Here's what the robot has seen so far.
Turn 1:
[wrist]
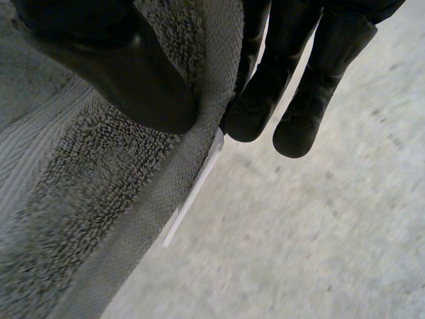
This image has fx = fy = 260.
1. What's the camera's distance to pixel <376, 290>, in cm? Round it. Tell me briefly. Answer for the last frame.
About 51 centimeters.
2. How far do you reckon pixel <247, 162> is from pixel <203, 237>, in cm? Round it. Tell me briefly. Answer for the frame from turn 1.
Estimated: 18 centimeters.
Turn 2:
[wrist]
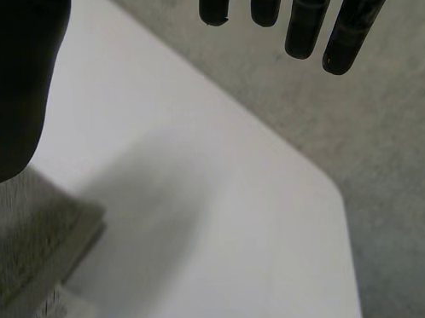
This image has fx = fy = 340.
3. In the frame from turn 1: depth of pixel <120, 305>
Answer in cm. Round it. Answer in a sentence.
It's 50 centimeters away.
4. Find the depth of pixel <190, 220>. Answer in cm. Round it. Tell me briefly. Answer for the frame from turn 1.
56 centimeters from the camera.
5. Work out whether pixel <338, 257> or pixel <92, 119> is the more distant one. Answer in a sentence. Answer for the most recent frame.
My answer is pixel <338, 257>.
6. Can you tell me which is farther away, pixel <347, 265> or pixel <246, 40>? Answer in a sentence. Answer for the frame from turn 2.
Pixel <246, 40>, it's more distant.
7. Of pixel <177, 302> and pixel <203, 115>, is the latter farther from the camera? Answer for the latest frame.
yes
